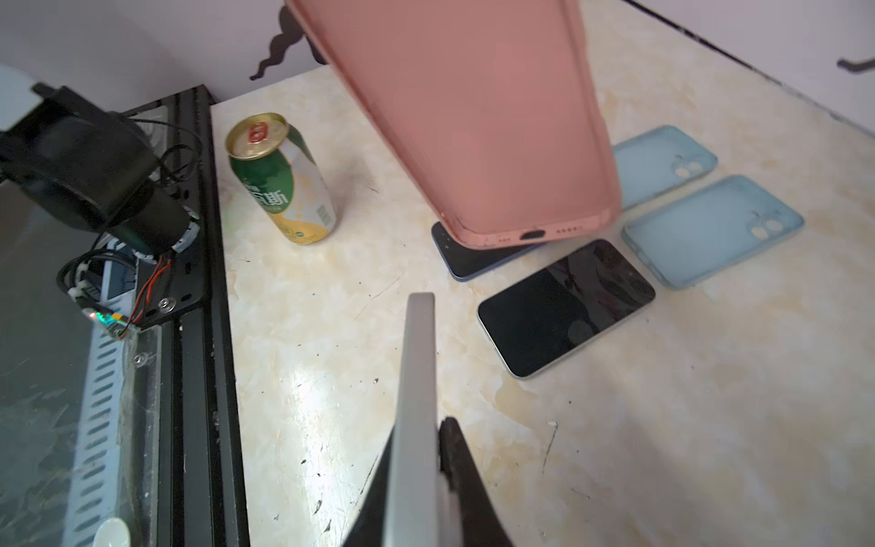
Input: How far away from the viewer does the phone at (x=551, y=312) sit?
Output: 26.9 cm
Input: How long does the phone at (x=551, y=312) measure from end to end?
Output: 14.6 cm
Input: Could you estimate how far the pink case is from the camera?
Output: 10.1 cm
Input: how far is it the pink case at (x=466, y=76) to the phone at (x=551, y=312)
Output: 21.8 cm
